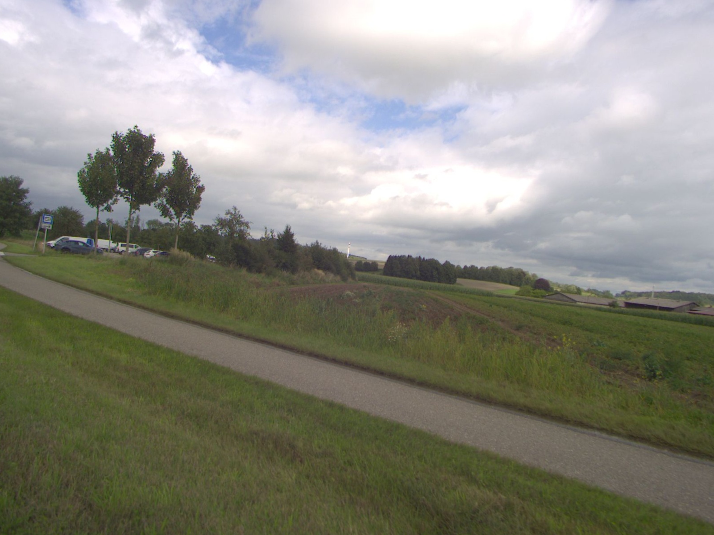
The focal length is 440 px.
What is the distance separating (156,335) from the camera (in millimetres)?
8742

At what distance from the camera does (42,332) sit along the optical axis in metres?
7.46

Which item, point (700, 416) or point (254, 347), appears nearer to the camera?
point (700, 416)

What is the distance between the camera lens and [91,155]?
2813 centimetres

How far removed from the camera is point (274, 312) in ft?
39.9

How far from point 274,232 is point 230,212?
35.2 ft

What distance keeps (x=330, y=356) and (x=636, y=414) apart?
5.19 m

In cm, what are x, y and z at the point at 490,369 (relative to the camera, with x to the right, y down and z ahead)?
(251, 186, 835)

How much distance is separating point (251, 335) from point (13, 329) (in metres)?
4.46

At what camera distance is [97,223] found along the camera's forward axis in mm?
28362

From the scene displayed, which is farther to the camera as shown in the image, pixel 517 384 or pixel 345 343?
pixel 345 343

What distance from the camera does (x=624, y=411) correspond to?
707 centimetres

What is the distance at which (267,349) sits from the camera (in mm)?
8871

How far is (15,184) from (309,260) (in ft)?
179

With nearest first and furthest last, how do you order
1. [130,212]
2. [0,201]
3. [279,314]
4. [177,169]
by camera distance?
[279,314] → [130,212] → [177,169] → [0,201]

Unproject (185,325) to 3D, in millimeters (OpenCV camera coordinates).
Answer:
(-4203, 1360, 10578)

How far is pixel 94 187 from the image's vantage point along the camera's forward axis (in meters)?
27.6

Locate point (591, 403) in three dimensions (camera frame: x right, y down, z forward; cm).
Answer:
(380, 214, 727)

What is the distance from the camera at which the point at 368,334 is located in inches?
396

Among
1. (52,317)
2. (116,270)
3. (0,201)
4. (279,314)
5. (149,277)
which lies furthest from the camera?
(0,201)

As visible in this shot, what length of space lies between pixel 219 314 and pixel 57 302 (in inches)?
163

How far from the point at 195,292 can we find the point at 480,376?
9407 mm

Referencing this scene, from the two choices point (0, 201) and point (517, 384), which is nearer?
point (517, 384)
